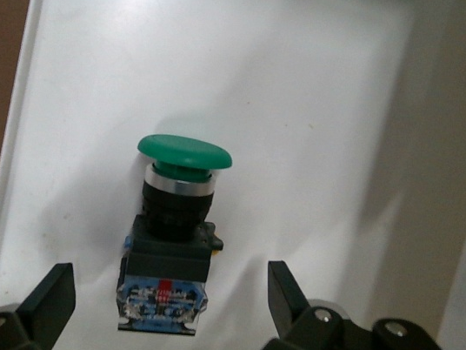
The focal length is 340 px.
* **range to the green-capped button from gripper tips:** 6.7 centimeters
